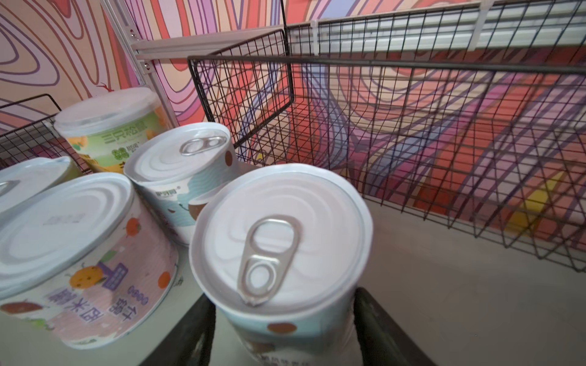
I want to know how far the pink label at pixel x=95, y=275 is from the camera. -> Roughly 97 mm.
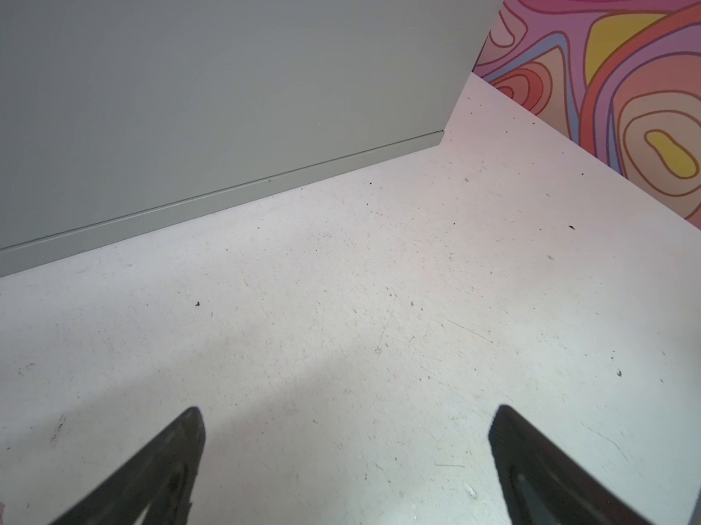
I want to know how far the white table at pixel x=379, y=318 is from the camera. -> Roughly 250 mm.
